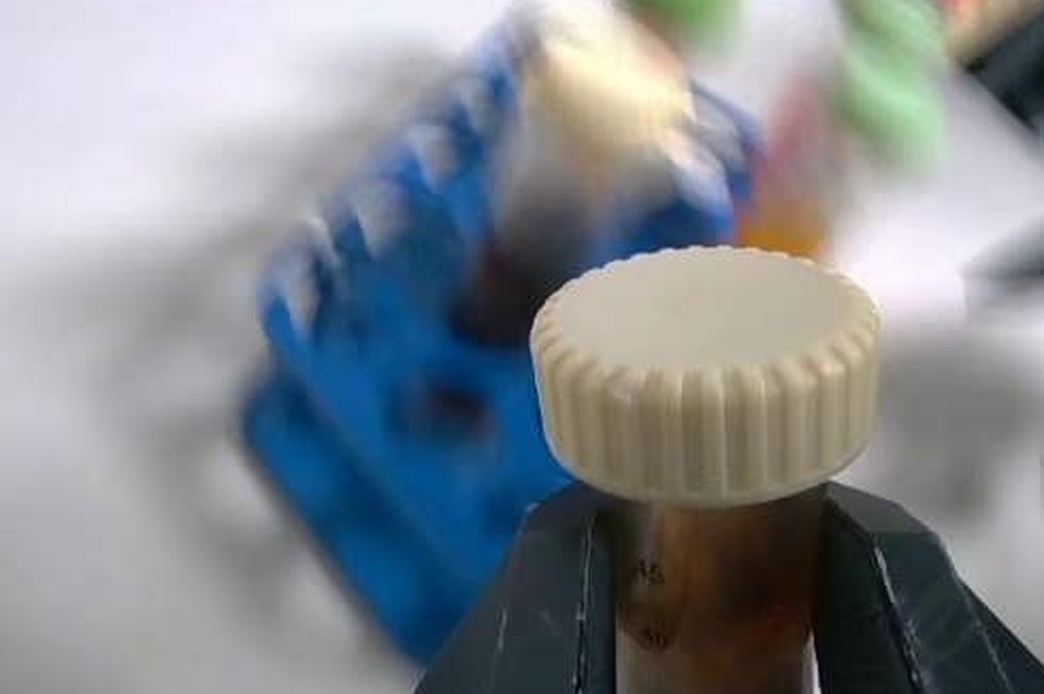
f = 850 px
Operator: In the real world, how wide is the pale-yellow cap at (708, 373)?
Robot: 3.0 cm
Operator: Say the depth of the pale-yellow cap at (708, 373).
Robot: 7.0 cm
